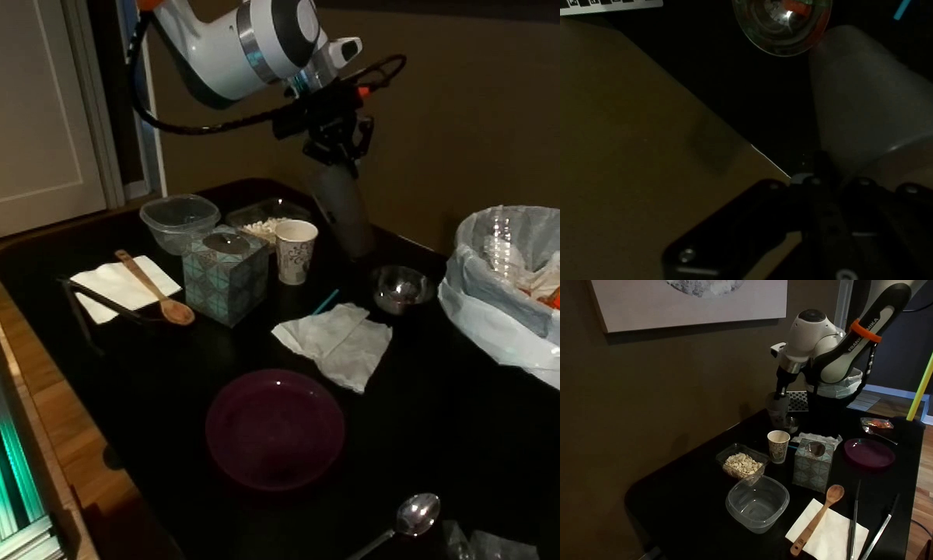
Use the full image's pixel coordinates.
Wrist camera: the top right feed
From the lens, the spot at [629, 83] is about 504 mm away.
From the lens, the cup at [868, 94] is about 148 mm away.
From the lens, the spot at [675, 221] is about 398 mm away.
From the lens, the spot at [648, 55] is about 550 mm away.
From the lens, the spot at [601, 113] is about 452 mm away.
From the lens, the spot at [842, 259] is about 71 mm away.
